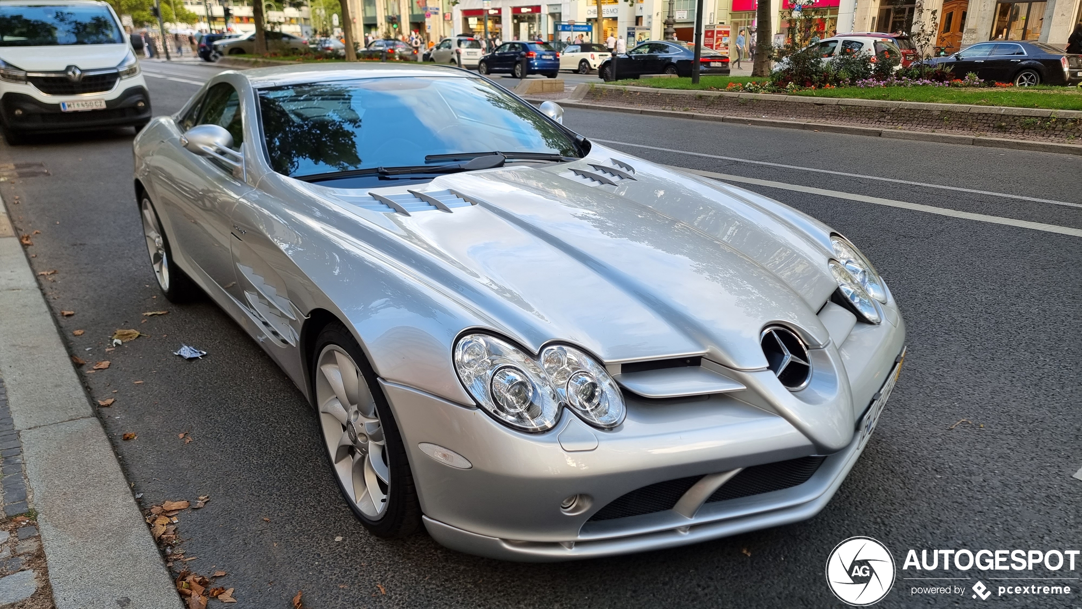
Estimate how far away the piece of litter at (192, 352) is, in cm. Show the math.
Edges: (174, 353), (206, 353)
True size: about 17.0 cm
Size in pixels = 206 - 174 = 32 px
Focal length: about 770 px
Depth = focal length * true size / size in pixels = 770 * 17.0 / 32 = 409.1 cm
